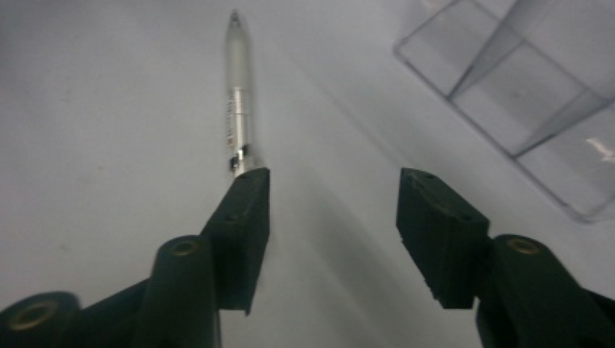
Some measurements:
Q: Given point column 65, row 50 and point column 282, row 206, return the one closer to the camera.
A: point column 282, row 206
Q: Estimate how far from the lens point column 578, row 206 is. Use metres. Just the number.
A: 0.141
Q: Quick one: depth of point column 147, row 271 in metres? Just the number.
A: 0.148
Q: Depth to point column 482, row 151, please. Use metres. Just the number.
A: 0.152
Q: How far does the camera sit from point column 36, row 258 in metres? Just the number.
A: 0.153
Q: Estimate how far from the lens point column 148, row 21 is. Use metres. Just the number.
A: 0.189
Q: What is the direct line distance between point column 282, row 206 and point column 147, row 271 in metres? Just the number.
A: 0.070
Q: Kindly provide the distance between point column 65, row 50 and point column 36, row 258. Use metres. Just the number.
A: 0.121
